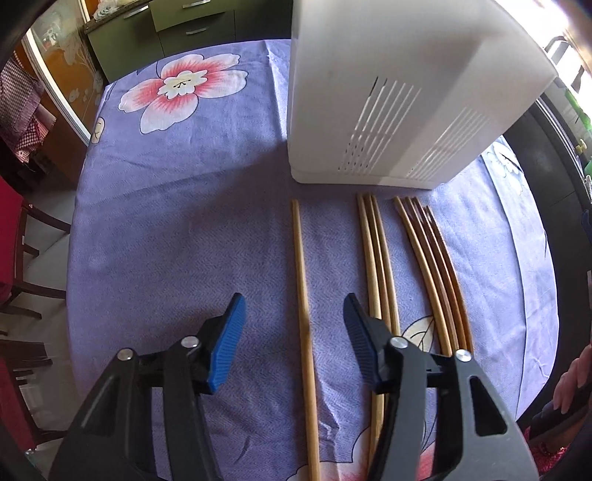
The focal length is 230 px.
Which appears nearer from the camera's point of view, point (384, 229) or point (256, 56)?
point (384, 229)

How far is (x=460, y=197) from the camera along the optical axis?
176mm

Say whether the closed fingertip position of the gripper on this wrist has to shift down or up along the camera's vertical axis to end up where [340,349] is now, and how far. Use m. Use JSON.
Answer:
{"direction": "down", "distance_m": 0.032}

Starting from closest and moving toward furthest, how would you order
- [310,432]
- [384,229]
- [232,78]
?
1. [310,432]
2. [384,229]
3. [232,78]

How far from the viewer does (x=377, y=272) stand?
0.477 feet

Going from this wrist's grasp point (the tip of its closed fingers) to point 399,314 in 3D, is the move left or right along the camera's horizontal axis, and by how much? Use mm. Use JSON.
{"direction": "right", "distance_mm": 73}

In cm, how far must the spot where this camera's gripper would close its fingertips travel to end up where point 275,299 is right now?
1.2

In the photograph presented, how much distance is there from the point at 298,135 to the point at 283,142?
0.07 meters

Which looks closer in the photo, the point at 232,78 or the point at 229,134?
the point at 229,134

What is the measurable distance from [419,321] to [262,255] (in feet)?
0.39

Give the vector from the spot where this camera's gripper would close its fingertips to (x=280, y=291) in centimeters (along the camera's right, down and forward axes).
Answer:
(-0.8, -0.5, 0.8)

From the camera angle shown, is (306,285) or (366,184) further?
(366,184)

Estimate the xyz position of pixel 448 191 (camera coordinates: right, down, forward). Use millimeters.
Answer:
(146, -49, 174)

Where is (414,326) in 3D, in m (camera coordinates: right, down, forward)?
(0.085, 0.059, 0.137)

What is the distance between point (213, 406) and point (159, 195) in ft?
0.51

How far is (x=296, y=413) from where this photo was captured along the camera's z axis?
11.5 centimetres

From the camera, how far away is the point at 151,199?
0.492 feet

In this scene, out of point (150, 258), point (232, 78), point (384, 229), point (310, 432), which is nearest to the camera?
point (310, 432)

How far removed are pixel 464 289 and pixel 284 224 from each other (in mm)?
157

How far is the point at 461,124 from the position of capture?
0.288 ft

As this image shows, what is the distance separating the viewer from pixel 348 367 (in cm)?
12.6

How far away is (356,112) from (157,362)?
0.14 m

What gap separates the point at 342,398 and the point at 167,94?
332 millimetres

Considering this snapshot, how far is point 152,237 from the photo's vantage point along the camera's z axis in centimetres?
14.1

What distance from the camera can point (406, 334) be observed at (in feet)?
0.44

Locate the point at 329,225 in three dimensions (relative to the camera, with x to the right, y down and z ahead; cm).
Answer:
(2.5, -1.2, 15.4)

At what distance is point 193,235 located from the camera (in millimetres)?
144
